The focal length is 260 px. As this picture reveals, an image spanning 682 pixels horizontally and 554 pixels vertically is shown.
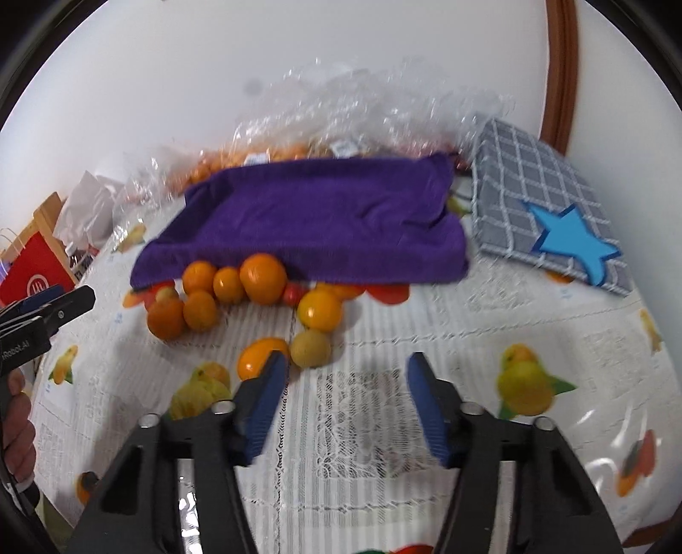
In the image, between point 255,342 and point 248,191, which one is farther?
point 248,191

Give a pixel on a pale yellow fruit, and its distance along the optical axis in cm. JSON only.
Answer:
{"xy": [310, 347], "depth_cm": 17.6}

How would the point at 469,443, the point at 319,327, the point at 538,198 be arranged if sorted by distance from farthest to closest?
1. the point at 538,198
2. the point at 319,327
3. the point at 469,443

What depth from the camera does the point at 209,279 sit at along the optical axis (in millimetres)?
221

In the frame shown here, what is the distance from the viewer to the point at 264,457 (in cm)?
13.9

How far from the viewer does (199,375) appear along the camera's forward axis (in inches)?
7.04

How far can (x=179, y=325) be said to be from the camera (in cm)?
19.6

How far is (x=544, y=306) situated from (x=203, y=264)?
1.087 feet

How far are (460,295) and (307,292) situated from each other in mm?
133

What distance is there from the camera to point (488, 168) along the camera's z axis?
29.3 cm

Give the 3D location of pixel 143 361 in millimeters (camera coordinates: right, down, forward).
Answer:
(-192, 67, 187)

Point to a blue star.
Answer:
[574,238]

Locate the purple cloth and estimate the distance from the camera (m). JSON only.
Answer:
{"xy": [315, 222], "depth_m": 0.296}

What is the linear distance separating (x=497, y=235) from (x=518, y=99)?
0.461 m

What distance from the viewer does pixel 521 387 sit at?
6.04 inches

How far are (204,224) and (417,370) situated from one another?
1.115 feet

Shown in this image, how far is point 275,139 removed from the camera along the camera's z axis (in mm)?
414

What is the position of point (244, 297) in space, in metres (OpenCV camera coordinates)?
(-0.095, 0.007, 0.233)

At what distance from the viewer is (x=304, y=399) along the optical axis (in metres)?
0.167

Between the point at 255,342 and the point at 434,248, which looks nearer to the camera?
the point at 255,342

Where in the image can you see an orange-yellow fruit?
(258, 357)
